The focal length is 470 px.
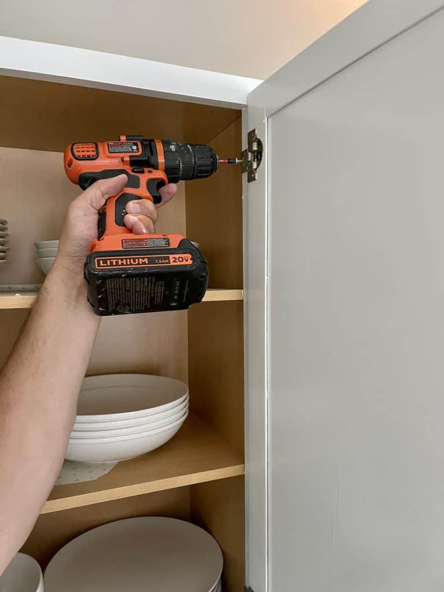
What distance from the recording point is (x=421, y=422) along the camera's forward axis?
49 centimetres

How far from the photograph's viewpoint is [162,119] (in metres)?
0.95

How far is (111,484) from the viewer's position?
83cm

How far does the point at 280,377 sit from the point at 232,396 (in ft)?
0.84

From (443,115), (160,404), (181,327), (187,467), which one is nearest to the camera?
(443,115)

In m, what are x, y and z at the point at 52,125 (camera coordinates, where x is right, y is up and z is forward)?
(-0.34, 0.34, 0.95)

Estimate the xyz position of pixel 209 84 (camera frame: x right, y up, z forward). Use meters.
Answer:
(-0.02, 0.36, 0.81)

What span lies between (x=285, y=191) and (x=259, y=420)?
39 centimetres

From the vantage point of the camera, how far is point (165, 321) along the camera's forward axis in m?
1.26

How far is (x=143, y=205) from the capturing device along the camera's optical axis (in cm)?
72

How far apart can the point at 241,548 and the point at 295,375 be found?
1.53ft

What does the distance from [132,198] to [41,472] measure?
1.37 ft

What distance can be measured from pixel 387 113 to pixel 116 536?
1103 millimetres

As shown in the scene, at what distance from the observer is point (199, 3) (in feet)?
4.31

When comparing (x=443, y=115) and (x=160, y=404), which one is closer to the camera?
(x=443, y=115)

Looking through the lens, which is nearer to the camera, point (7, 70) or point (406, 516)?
point (406, 516)

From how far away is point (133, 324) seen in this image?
123cm

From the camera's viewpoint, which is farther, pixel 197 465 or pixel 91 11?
pixel 91 11

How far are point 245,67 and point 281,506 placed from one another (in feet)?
3.95

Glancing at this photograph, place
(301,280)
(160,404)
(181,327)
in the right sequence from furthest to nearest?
(181,327), (160,404), (301,280)

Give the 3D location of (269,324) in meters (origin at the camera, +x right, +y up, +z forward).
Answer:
(0.08, -0.05, 0.79)

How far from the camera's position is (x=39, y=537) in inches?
44.4

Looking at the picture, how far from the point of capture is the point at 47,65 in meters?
0.72
